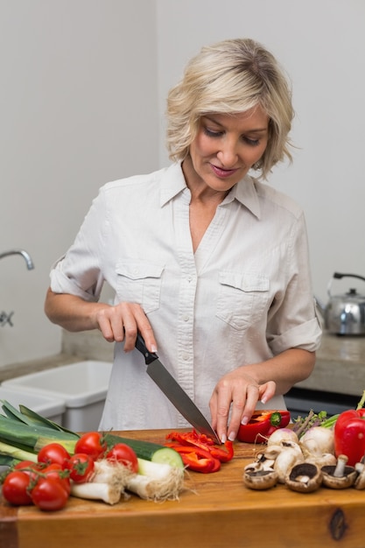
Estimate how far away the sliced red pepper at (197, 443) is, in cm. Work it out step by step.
Opposite edges: (166, 436), (233, 455)
Real size ≈ 12.7 cm
Size in pixels = sqrt((233 - 166)^2 + (455 - 436)^2) = 70 px
Focal length ≈ 790 px
Distance = focal length * real size / size in pixels = 790 * 12.7 / 70 = 143.3 cm
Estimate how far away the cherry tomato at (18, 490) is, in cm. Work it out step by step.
Opposite edges: (16, 470), (16, 506)
Real size ≈ 5.1 cm
Size in pixels = 506 - 470 = 36 px
Distance = focal length * real size / size in pixels = 790 * 5.1 / 36 = 111.9 cm
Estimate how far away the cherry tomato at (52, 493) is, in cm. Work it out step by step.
Opposite edges: (30, 493), (69, 493)
Real size ≈ 5.4 cm
Size in pixels = 69 - 30 = 39 px
Distance = focal length * real size / size in pixels = 790 * 5.4 / 39 = 109.4 cm
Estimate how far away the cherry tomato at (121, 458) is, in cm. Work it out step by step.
Opposite edges: (106, 454), (138, 469)
Real size ≈ 5.4 cm
Size in pixels = sqrt((138 - 106)^2 + (469 - 454)^2) = 35 px
Distance = focal length * real size / size in pixels = 790 * 5.4 / 35 = 121.9 cm
